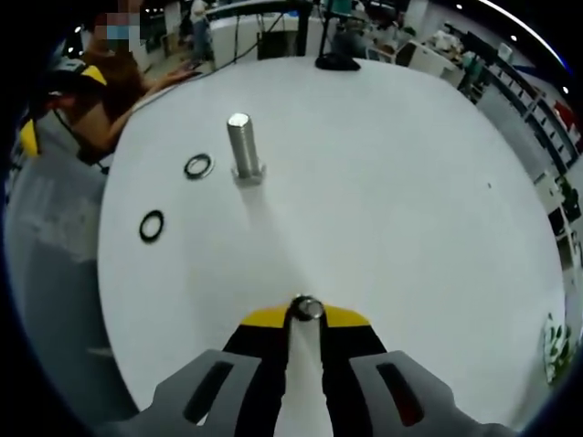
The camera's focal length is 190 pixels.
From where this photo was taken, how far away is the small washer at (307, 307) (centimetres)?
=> 12.4 centimetres
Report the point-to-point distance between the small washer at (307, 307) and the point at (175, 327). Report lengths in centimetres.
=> 11.0 centimetres
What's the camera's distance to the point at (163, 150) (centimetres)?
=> 20.6 centimetres
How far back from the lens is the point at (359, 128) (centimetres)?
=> 23.0 centimetres
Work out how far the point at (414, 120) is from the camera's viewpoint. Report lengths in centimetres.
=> 26.0 centimetres
